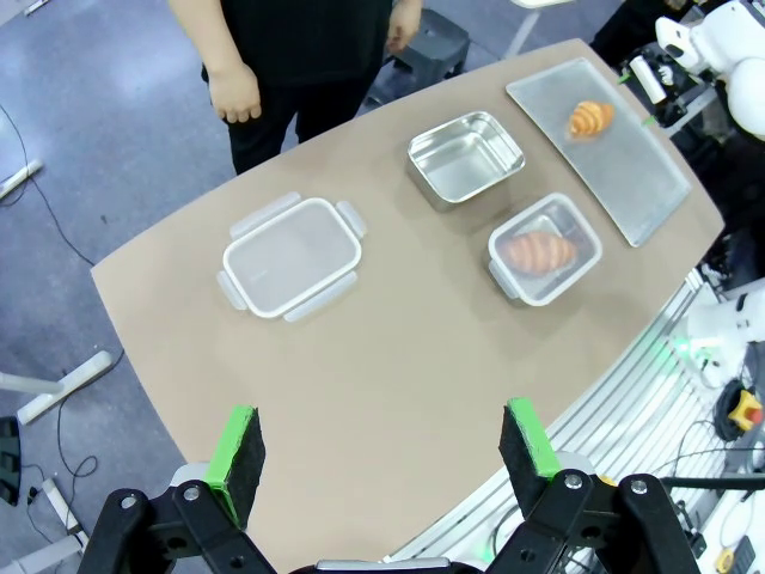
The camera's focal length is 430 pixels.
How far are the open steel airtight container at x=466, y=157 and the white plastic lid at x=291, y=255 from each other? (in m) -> Roughly 0.350 m
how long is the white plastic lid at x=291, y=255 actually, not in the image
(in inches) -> Roughly 7.3 in
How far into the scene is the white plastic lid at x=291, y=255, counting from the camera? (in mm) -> Roughly 622 mm
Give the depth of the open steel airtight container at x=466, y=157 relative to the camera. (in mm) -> Roughly 724 mm
